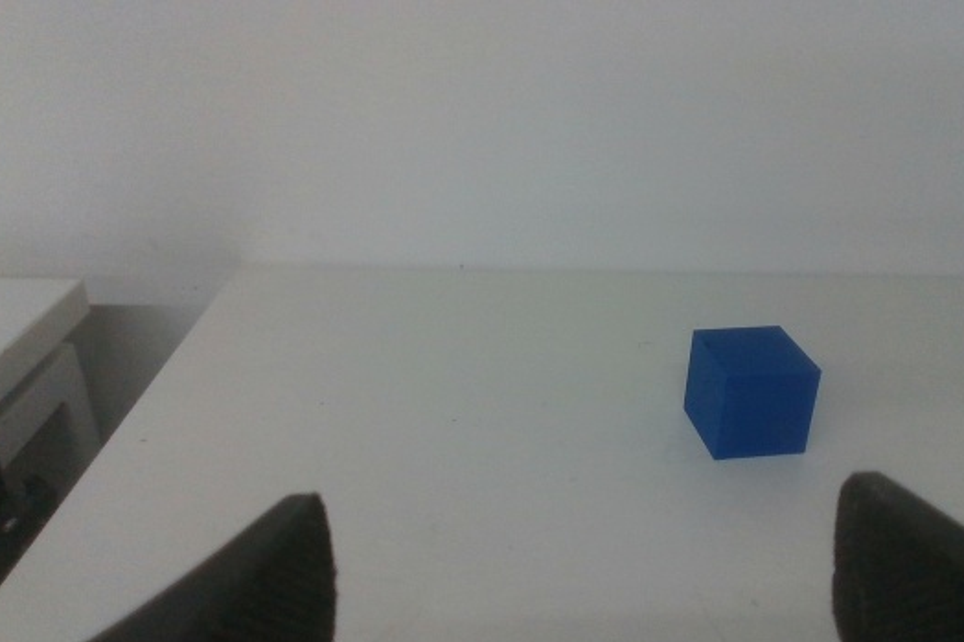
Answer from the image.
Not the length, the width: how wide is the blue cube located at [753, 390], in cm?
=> roughly 7.4 centimetres
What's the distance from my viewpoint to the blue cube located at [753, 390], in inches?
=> roughly 16.6 inches
